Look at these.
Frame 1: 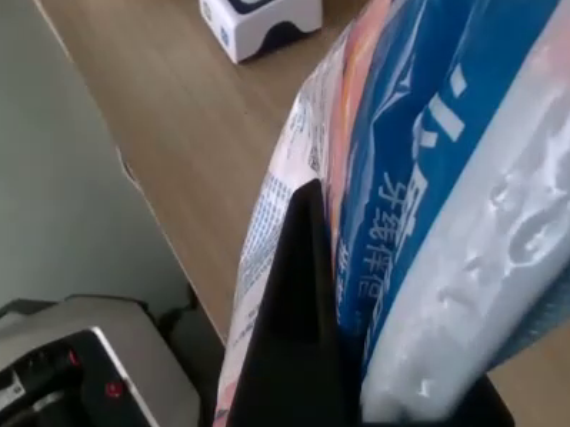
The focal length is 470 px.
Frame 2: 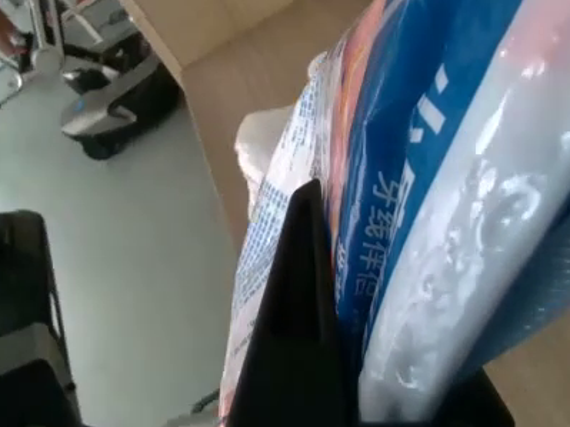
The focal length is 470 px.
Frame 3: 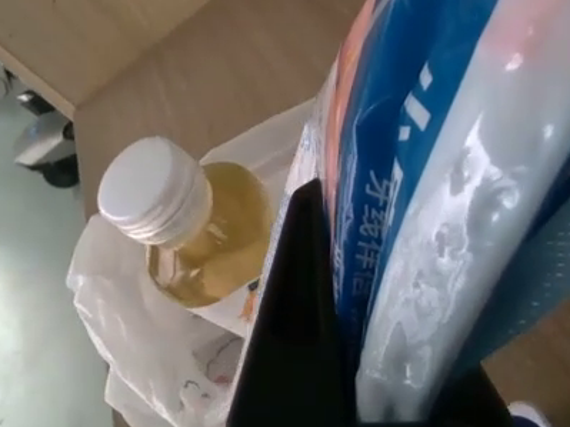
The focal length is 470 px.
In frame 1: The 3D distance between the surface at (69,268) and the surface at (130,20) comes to 0.80 metres.
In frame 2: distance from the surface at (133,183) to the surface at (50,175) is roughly 0.51 metres
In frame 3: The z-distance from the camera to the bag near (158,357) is 0.27 metres.
